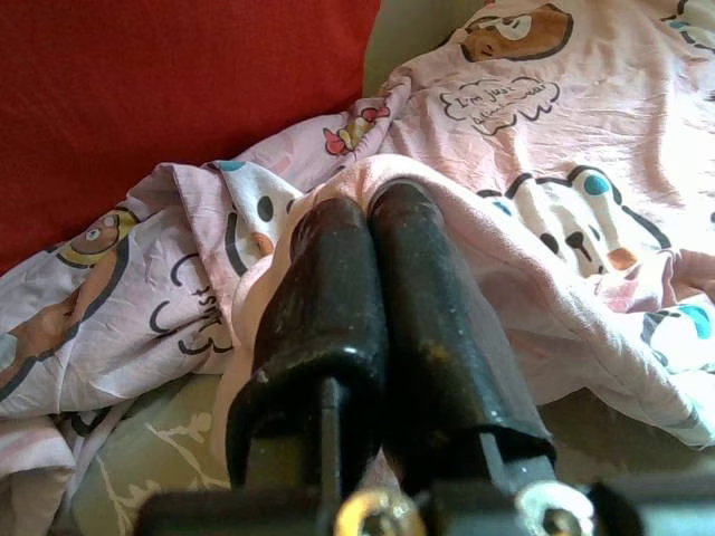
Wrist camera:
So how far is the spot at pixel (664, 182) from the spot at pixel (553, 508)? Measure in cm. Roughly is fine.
About 55 cm apart.
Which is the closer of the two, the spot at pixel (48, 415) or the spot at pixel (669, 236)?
the spot at pixel (48, 415)
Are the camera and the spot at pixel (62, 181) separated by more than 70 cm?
no
